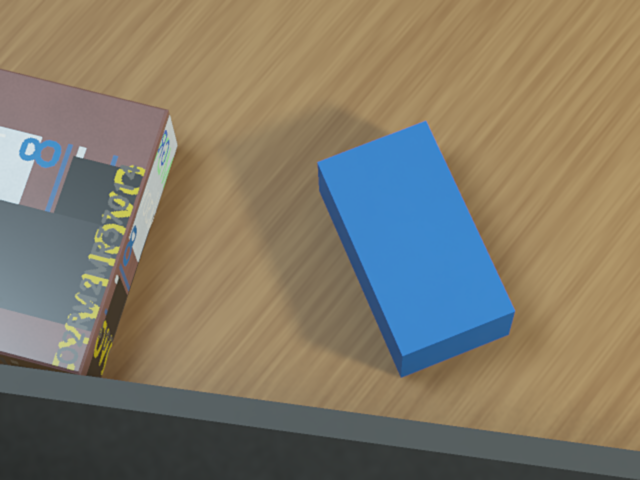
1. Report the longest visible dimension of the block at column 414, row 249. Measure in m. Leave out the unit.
0.071
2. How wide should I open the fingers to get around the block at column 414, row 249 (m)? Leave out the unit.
0.040
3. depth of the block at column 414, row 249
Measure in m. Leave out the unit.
0.533
